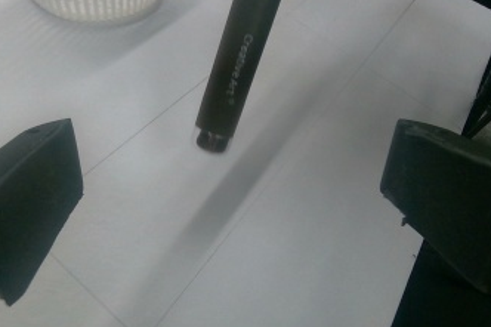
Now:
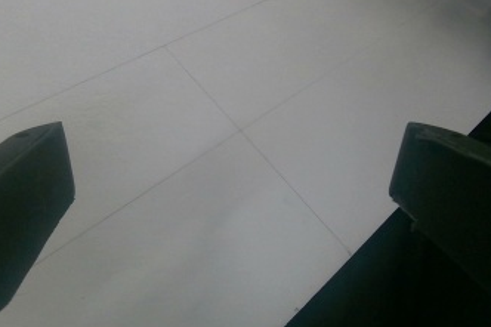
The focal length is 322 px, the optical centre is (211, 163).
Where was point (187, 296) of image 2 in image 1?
out of view
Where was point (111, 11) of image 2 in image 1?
out of view
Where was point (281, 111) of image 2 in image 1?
[197, 289]
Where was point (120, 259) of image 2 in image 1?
out of view
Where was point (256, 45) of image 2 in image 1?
[153, 189]
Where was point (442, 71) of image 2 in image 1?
[377, 166]
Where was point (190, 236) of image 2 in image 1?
out of view
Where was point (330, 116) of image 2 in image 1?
[260, 275]
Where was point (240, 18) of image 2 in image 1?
[128, 151]
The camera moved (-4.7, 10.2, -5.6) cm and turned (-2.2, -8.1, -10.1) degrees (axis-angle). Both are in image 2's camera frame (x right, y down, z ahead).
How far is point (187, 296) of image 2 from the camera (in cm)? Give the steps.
Same point in image 1: out of view, so can't triangulate
Depth ≈ 17.4 cm
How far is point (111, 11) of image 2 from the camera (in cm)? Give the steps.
Same point in image 1: out of view, so can't triangulate
Depth ≈ 25.8 cm
